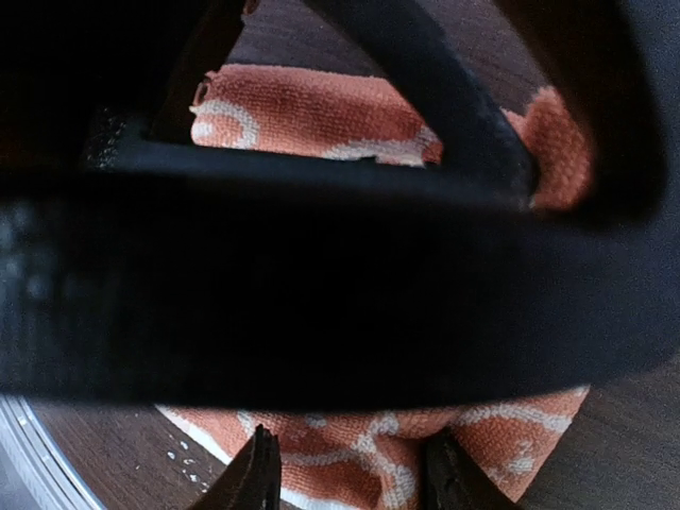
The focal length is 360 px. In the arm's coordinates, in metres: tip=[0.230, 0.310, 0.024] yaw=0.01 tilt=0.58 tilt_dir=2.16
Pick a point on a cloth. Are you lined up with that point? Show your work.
Cloth: pixel (351, 461)
Spot straight below the gripper: (351, 445)
Gap right in the picture ≈ 0.001 m
Gap up in the picture ≈ -0.004 m
Picture right, in the arm's axes = (cos(yaw), sin(yaw)) = (cos(0.01), sin(0.01)) = (1.000, 0.010)
Picture up, in the arm's axes = (-sin(yaw), cos(yaw)) = (-0.010, 1.000)
Move = gap right * picture right + gap up * picture up = 0.001 * (1.000, 0.010) + (-0.004) * (-0.010, 1.000) = (0.001, -0.004) m
New position = tip + move = (0.230, 0.310) + (0.001, -0.004) = (0.231, 0.306) m
Distance to move = sqrt(0.001^2 + (-0.004)^2) = 0.004 m
Lined up (within 0.02 m)? 0.004 < 0.02, so yes
